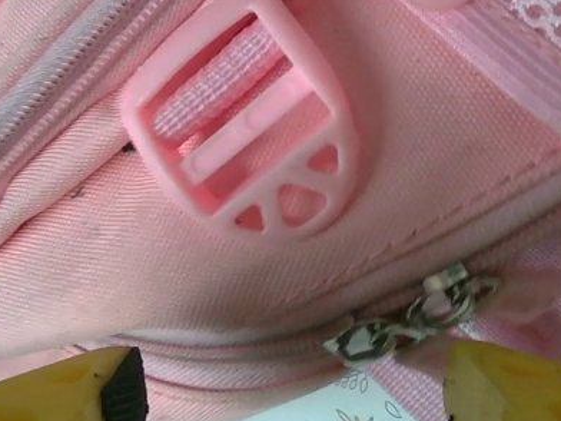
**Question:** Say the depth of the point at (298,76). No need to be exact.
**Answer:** roughly 8 cm

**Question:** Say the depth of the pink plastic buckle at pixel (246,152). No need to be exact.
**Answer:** roughly 9 cm

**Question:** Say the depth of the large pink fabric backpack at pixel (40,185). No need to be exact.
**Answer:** roughly 11 cm

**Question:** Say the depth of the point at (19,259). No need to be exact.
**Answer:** roughly 11 cm

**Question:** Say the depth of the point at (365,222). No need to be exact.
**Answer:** roughly 10 cm

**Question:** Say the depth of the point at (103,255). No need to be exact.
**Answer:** roughly 11 cm

